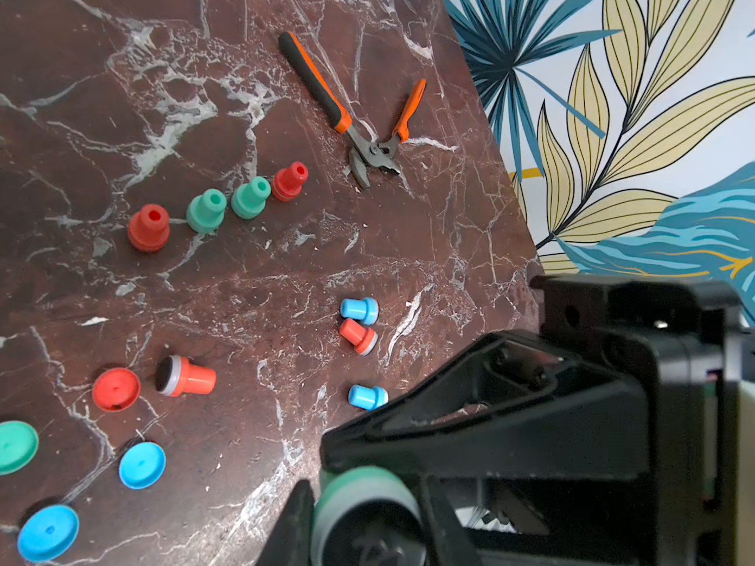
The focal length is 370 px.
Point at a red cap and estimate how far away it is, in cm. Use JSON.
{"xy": [151, 223], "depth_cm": 24.9}
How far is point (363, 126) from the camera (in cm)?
45.4
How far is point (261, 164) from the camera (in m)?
0.355
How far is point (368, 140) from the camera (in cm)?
45.4
